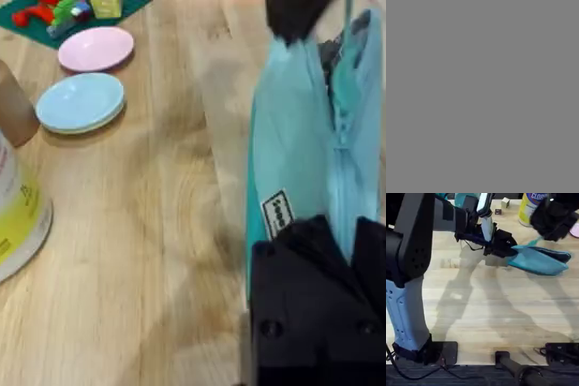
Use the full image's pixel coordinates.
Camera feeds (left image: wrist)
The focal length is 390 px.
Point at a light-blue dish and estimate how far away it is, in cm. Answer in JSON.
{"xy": [81, 102], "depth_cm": 36.0}
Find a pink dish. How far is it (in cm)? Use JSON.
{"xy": [96, 48], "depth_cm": 41.9}
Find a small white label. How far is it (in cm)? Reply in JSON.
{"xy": [279, 212], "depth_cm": 21.2}
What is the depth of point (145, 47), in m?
0.43
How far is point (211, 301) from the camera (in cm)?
24.8
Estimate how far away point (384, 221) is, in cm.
27.8
